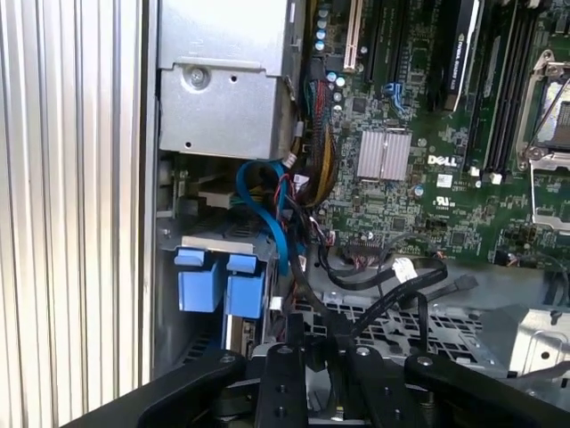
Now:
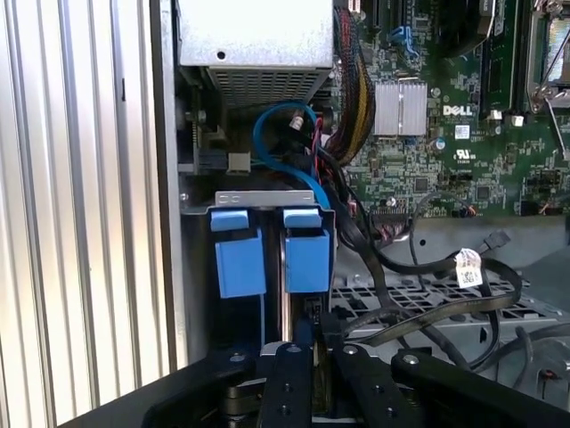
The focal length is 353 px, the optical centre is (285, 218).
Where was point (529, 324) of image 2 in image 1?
hidden
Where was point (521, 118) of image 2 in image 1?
[499, 176]
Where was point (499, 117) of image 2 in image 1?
[476, 174]
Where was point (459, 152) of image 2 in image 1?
[439, 198]
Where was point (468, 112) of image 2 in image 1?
[453, 163]
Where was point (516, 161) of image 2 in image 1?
[495, 213]
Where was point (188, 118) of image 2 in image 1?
[173, 174]
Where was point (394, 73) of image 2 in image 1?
[385, 122]
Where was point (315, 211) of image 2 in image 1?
[253, 259]
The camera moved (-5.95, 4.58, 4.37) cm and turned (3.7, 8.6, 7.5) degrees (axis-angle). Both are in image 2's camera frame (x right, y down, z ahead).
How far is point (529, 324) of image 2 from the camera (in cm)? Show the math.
In image 1: hidden, so can't triangulate
Depth ≈ 23.6 cm
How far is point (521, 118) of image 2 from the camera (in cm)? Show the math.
In image 1: (499, 176)
Lens distortion: small
Corrected for the turn = (499, 176) rotated by (-3.7, -8.6, -7.5) degrees = (426, 179)
Parallax in x = 426 - 521 = -95 px
Pixels from centre = 426 - 285 = 141 px
Depth = (focal length * move right - pixels from centre * move ahead) / parallax = (353 * (-5.95) - 141 * 4.37) / (-95) = (-2100.35 - 616.17) / (-95) = -2716.52 / (-95) = 28.6 cm
